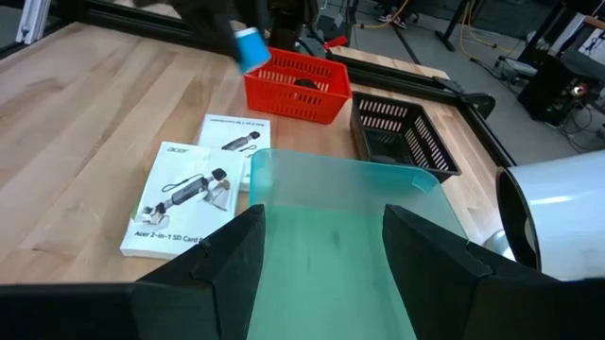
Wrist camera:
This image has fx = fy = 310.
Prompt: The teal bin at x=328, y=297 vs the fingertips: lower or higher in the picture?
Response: In the picture, the teal bin at x=328, y=297 appears lower than the fingertips.

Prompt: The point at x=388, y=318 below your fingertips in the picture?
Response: Yes.

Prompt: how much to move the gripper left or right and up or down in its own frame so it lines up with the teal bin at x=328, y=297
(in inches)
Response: It's 0.6 in right and 5.4 in down.

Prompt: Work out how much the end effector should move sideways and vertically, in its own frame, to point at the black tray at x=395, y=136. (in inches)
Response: It's 5.3 in right and 2.4 in down.

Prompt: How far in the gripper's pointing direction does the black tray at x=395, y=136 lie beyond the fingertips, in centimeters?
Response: Roughly 36.0 cm.

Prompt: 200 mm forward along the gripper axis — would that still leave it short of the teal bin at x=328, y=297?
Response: No

